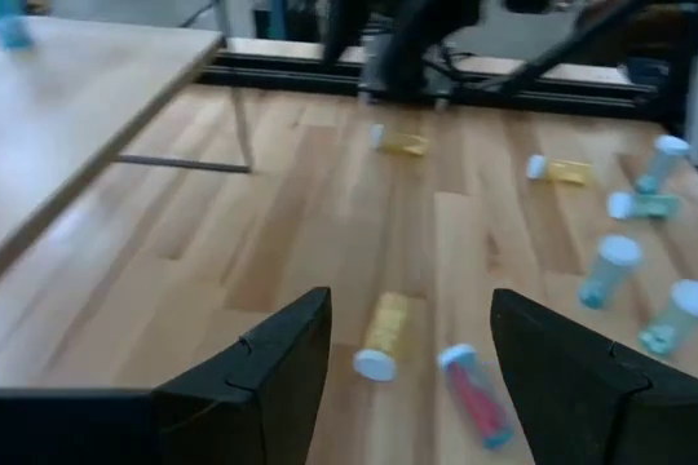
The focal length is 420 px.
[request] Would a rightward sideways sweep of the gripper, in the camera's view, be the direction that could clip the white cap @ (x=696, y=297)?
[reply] yes
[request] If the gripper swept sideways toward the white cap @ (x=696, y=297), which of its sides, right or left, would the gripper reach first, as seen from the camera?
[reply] left
